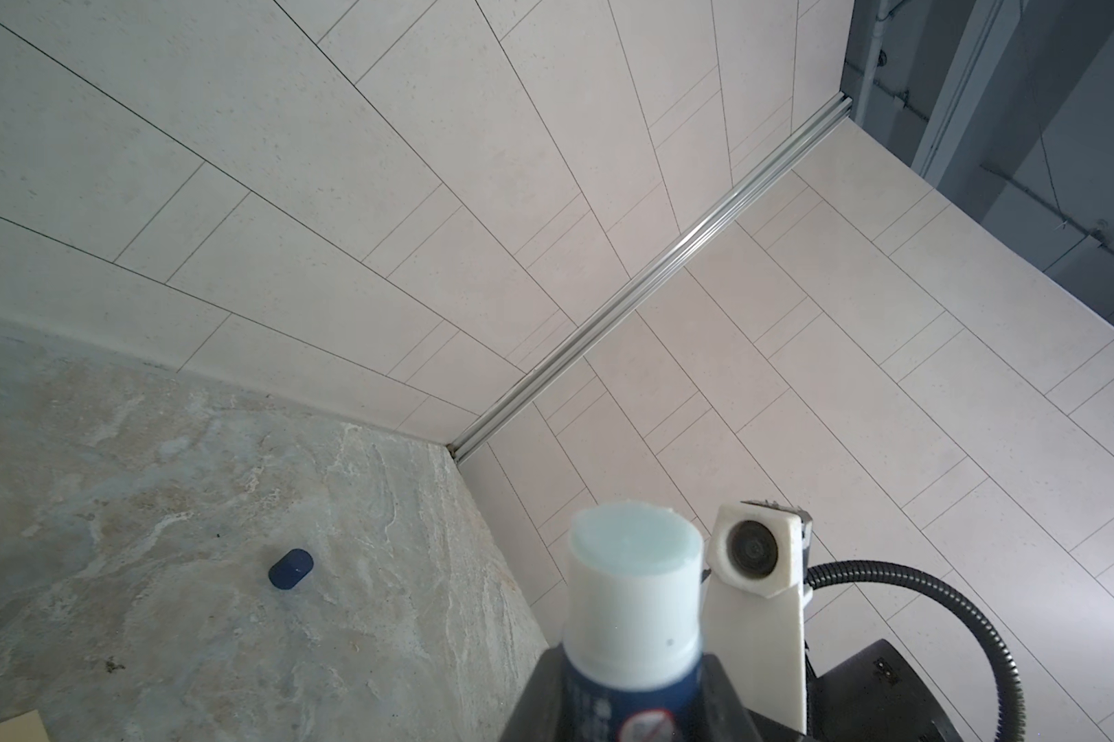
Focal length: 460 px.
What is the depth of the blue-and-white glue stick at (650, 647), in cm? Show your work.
Physical span: about 2.3 cm
Edges: (564, 647), (701, 648)
Span in pixels = sqrt((701 - 564)^2 + (648 - 647)^2) = 137 px
Depth = focal length * physical span / span in pixels = 460 * 2.3 / 137 = 7.7 cm
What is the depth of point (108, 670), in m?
0.29
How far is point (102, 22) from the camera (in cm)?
31.3
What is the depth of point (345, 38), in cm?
39.5
